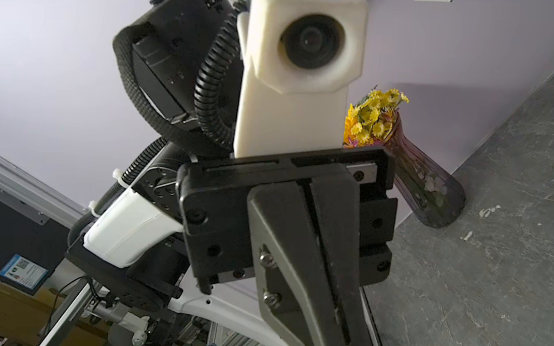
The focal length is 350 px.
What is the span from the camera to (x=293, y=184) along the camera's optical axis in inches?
5.23

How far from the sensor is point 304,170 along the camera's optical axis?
0.137 meters

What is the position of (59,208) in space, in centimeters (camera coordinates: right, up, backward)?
(-40.5, -7.1, -76.7)

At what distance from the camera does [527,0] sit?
2.017ft

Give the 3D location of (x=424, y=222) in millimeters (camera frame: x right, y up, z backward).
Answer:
(286, -90, -629)

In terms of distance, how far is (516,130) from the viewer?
606 millimetres

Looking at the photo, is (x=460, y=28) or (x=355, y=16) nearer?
(x=355, y=16)

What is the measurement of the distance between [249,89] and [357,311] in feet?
0.260

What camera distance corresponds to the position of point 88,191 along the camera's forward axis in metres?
0.764

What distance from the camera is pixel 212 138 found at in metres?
0.174

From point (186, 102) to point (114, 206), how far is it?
0.156 meters

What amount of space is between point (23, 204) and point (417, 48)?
85.5cm

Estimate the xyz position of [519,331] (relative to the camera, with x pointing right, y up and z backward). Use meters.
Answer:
(0.312, -0.191, -0.384)

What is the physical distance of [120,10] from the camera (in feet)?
2.148

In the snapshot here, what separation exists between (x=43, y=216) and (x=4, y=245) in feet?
0.268

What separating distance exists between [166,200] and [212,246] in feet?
0.436

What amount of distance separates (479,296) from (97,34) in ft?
2.384

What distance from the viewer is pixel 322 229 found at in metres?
0.123

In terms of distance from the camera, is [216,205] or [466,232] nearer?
[216,205]

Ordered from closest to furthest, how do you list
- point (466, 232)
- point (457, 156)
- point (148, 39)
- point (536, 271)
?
point (148, 39) < point (536, 271) < point (466, 232) < point (457, 156)

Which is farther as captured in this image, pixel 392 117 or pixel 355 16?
pixel 392 117

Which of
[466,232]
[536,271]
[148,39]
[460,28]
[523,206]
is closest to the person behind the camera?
[148,39]

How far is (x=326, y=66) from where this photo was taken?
10.7cm
